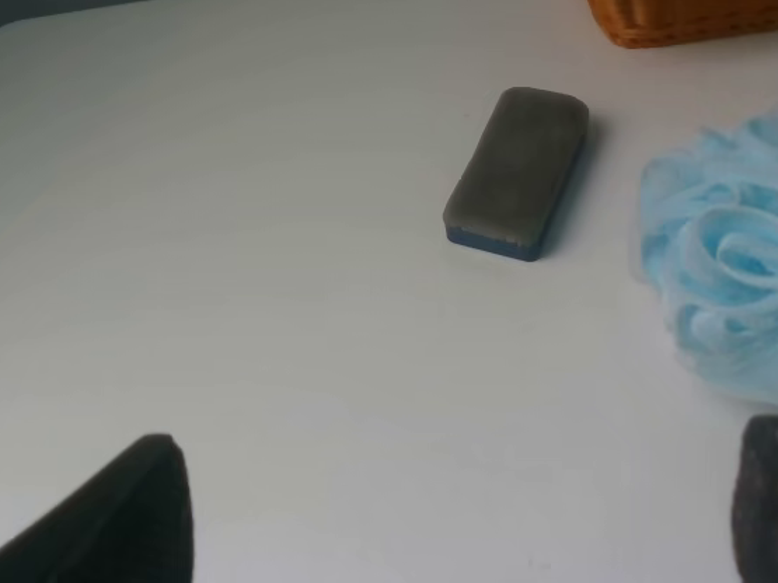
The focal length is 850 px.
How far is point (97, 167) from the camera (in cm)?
55.5
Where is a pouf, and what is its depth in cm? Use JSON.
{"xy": [754, 262], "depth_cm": 34.8}
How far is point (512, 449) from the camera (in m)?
0.407
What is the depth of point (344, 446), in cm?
41.7
